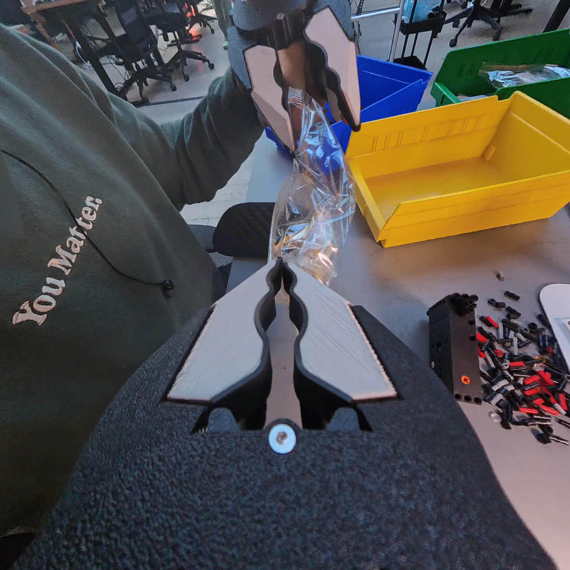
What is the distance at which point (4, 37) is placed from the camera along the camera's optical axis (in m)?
0.212

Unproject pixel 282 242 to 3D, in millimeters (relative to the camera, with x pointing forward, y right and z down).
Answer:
(149, -2, -26)

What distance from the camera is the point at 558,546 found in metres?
0.203

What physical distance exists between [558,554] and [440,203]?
1.153 feet

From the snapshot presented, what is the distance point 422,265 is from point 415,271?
0.018 m

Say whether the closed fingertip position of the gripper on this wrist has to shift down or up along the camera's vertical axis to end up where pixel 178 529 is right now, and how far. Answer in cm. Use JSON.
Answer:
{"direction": "down", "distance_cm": 5.5}

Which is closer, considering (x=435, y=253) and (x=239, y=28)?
(x=239, y=28)

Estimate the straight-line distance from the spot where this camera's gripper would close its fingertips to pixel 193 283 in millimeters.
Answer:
209

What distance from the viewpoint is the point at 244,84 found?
19.1cm

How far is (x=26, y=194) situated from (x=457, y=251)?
0.506 m

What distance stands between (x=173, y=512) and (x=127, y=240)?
0.262 meters

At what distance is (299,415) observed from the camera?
0.281m

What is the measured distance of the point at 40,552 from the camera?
0.040m

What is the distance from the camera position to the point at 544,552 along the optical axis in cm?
4.1

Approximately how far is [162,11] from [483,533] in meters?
4.158

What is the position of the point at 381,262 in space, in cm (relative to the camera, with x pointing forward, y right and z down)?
(38.0, 15.3, -3.6)

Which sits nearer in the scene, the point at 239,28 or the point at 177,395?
the point at 177,395

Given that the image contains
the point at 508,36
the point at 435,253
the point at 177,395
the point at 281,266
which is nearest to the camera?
the point at 177,395

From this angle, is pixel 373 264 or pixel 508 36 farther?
pixel 508 36

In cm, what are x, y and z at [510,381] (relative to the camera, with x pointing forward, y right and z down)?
(26.7, 25.2, 10.8)

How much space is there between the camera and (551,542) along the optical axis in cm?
20.5

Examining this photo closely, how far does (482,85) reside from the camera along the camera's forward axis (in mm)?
572

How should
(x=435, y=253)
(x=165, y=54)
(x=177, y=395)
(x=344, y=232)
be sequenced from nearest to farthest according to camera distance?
1. (x=177, y=395)
2. (x=344, y=232)
3. (x=435, y=253)
4. (x=165, y=54)

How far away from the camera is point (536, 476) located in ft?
0.746

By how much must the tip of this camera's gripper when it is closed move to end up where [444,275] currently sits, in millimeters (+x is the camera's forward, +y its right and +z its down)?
(200, 235, 1)

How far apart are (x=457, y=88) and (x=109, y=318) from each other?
2.768 feet

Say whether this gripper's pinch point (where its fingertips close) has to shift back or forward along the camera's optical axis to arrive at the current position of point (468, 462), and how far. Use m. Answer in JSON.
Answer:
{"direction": "back", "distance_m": 0.101}
